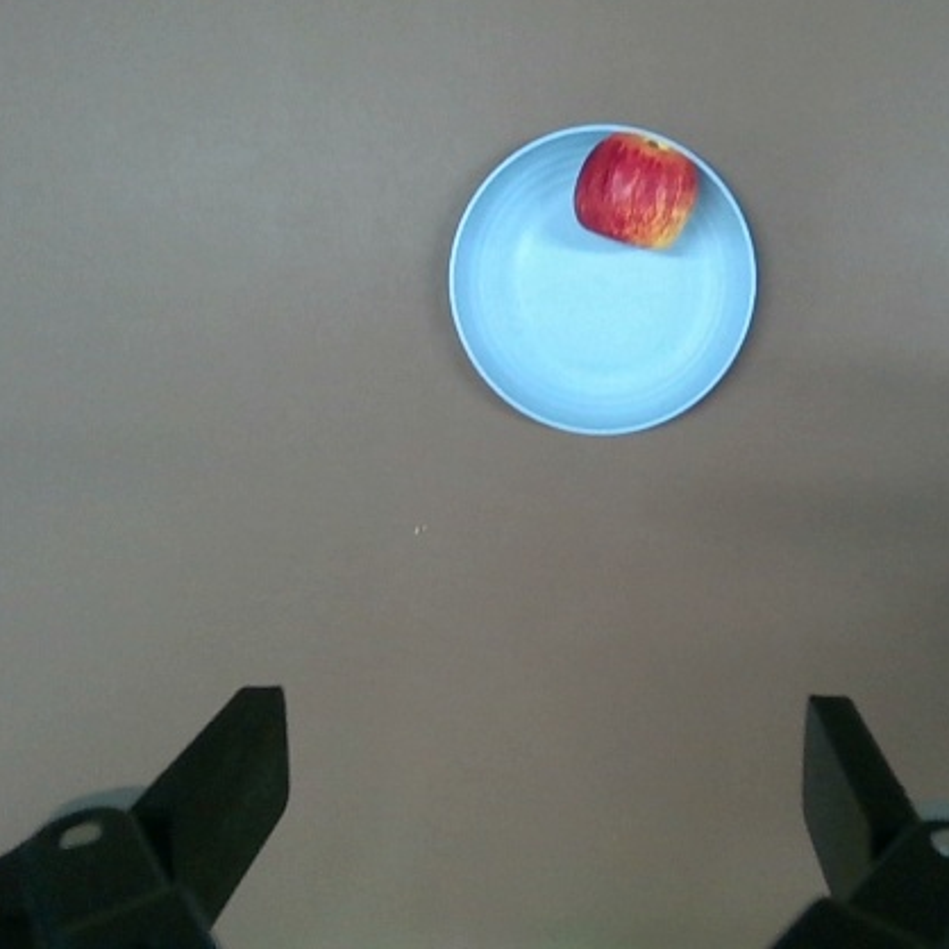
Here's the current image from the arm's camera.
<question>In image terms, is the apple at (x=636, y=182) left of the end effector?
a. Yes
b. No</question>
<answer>b</answer>
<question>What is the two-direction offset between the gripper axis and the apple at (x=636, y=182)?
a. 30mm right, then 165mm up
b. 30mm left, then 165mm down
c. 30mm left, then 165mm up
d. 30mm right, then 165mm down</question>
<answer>a</answer>
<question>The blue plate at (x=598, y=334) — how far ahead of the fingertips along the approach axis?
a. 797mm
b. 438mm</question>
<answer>b</answer>
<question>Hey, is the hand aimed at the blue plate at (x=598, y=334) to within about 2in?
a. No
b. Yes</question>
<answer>a</answer>
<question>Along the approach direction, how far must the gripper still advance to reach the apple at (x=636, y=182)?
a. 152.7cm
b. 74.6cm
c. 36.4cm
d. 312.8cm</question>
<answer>c</answer>
